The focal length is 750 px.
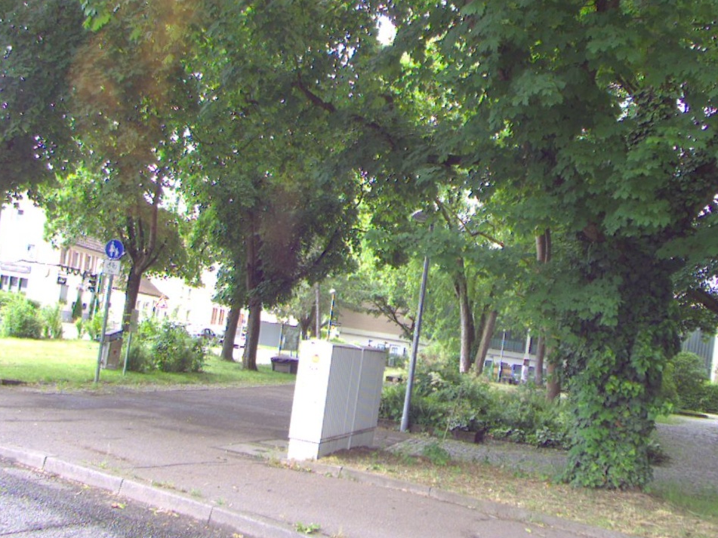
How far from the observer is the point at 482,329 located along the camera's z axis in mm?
42975

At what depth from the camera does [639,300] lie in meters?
8.30

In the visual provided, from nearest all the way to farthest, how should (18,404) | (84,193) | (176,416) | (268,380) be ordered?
1. (18,404)
2. (176,416)
3. (268,380)
4. (84,193)

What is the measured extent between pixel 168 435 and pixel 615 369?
5524 mm

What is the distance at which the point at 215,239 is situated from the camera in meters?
25.9

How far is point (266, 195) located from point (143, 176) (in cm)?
955

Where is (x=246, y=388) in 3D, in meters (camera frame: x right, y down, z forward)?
(-3.08, 3.17, 20.23)

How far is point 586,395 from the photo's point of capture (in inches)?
323

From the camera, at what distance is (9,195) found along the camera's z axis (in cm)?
1752

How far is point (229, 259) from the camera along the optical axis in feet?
106

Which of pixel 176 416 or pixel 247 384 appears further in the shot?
pixel 247 384

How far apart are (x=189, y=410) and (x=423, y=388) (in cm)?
547

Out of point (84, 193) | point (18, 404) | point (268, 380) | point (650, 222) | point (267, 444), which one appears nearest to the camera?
point (650, 222)

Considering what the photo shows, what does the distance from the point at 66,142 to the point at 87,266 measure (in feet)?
173

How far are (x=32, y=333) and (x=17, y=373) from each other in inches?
671

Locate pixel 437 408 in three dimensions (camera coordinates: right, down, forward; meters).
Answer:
(1.58, 2.70, 14.71)

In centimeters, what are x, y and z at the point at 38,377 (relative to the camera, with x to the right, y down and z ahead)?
(-616, 203, 1428)

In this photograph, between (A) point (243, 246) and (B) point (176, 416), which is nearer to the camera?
(B) point (176, 416)

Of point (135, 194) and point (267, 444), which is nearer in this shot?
point (267, 444)

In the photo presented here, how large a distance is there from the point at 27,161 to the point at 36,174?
0.35m

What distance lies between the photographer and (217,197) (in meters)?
21.9

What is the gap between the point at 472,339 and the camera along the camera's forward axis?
42.9 m

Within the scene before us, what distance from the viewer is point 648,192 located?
6.24 m
